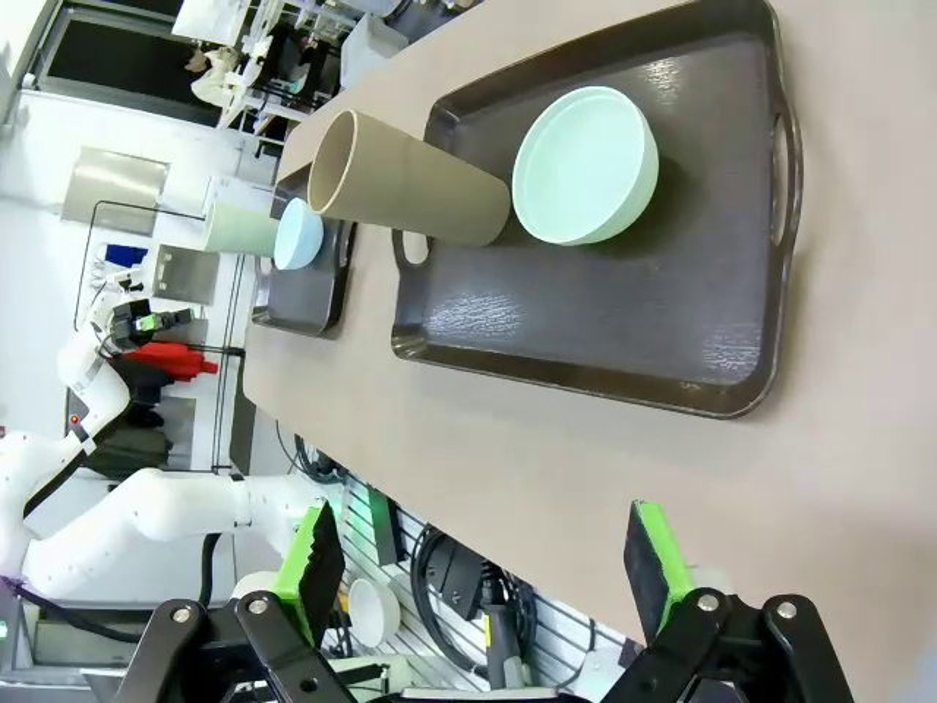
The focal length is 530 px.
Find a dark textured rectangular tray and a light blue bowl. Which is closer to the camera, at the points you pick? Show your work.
Dark textured rectangular tray: pixel (662, 315), depth ≈ 33.4 cm
Light blue bowl: pixel (300, 230), depth ≈ 72.9 cm
Depths: 33.4 < 72.9
Closer: dark textured rectangular tray
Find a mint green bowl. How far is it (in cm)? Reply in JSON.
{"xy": [583, 182], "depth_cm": 37.3}
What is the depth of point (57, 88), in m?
2.814
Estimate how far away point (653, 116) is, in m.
0.347
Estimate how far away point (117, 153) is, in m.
3.252
